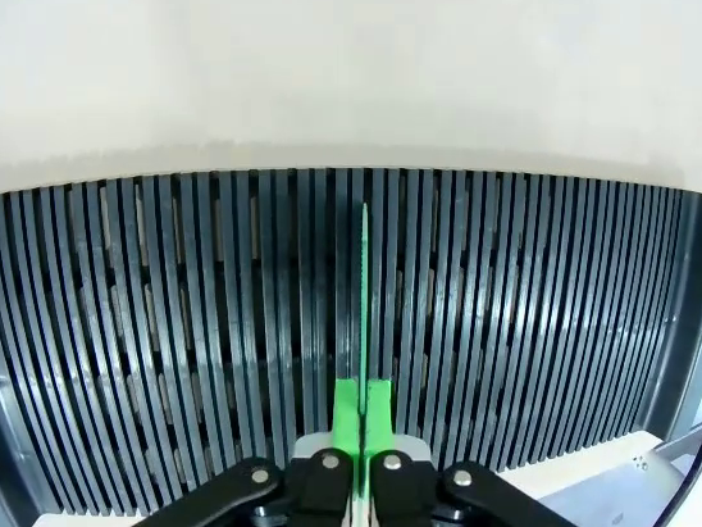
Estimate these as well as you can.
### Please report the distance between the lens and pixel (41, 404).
~7.0 inches

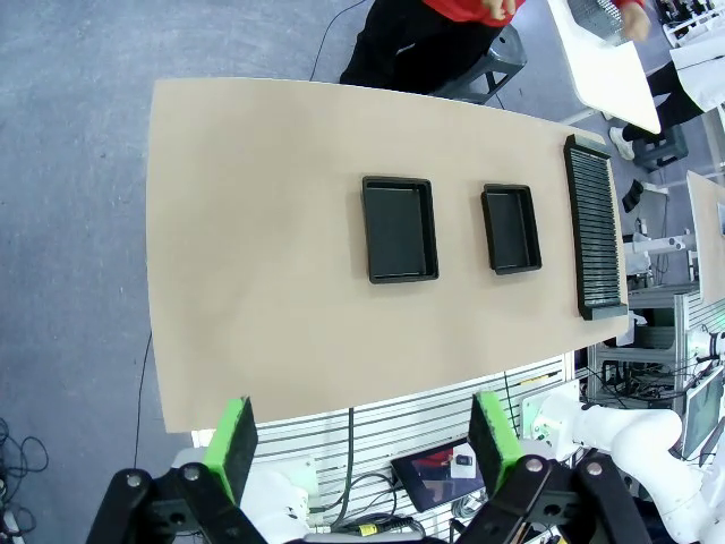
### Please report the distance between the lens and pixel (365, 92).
~29.2 inches

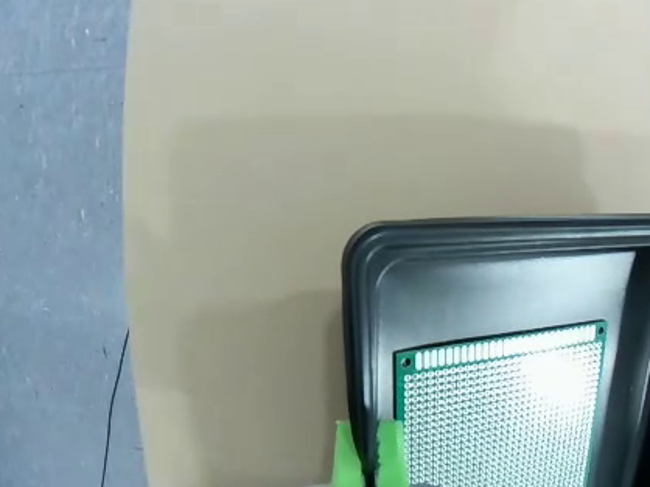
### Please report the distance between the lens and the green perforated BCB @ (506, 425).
~6.2 inches

